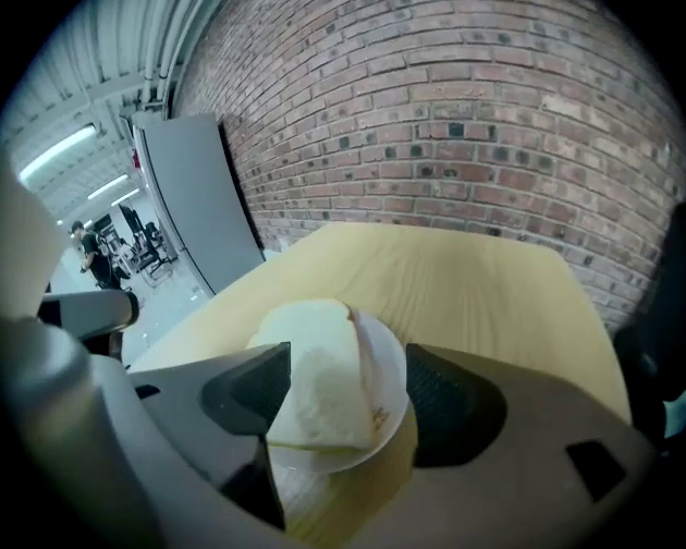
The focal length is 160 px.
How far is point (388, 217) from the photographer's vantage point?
62.6 centimetres

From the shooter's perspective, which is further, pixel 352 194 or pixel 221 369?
pixel 352 194

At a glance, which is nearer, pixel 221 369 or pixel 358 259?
pixel 221 369

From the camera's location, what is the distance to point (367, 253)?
317 mm

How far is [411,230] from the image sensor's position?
0.380 meters

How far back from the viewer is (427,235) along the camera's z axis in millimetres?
344

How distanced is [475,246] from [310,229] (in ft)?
2.722

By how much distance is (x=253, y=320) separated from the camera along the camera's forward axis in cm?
21.2

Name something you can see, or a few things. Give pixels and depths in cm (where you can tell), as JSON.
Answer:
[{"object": "small white plate", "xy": [395, 366], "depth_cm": 12.5}, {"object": "brick wall", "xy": [484, 116]}]

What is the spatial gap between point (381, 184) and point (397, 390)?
2.058 feet

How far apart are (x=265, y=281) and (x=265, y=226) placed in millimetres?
1138

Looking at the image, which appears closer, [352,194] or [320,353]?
[320,353]

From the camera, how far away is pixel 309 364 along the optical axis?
144mm

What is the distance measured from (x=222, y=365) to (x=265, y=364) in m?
0.019

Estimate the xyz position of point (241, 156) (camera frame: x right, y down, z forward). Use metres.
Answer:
(-0.729, -0.839, 0.908)

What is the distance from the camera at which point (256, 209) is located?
117.8 cm

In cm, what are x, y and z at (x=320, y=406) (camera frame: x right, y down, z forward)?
(-1.8, 10.5, 11.1)

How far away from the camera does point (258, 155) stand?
815 millimetres
